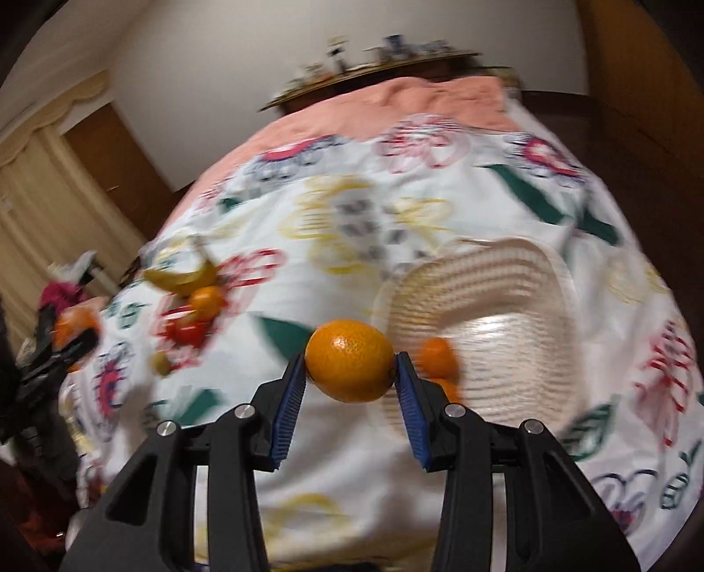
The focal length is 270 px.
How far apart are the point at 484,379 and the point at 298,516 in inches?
7.70

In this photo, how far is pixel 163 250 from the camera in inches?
25.98

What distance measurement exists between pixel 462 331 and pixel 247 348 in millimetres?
205

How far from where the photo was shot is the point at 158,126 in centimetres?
246.2

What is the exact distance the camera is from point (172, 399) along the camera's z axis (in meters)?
0.19

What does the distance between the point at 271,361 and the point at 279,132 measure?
3.620ft

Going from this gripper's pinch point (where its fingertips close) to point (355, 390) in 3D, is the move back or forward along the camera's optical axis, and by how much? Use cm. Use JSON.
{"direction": "back", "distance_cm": 2.1}

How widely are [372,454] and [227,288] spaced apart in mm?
225

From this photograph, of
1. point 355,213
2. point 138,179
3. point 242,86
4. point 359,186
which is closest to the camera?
point 355,213

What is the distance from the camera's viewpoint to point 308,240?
269mm

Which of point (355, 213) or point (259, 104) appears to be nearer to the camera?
point (355, 213)

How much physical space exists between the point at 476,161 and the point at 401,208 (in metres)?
0.14

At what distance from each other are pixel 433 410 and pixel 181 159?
13.736 ft

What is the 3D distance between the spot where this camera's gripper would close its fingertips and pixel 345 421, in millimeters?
70

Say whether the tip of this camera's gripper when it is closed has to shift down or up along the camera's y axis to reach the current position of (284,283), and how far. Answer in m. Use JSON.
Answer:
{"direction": "up", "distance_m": 0.043}

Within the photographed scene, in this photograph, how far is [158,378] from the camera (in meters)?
0.22

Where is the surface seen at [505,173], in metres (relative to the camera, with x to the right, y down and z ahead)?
(0.222, -0.167, 0.315)

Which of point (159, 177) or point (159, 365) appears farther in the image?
point (159, 177)

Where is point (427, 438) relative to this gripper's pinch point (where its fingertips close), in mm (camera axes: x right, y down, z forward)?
(21, 6, -61)

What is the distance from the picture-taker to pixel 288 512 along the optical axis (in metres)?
0.11

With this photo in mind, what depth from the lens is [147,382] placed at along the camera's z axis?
220 mm

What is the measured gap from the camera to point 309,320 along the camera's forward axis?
21.0 cm

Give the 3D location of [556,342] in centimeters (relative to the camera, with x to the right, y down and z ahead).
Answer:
(17.6, 4.4, 17.8)

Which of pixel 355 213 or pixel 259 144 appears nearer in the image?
pixel 355 213

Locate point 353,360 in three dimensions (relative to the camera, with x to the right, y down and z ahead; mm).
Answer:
(1, 29, 109)

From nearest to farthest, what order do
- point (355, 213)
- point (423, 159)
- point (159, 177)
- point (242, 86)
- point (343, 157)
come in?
point (355, 213), point (423, 159), point (343, 157), point (242, 86), point (159, 177)

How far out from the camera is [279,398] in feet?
0.28
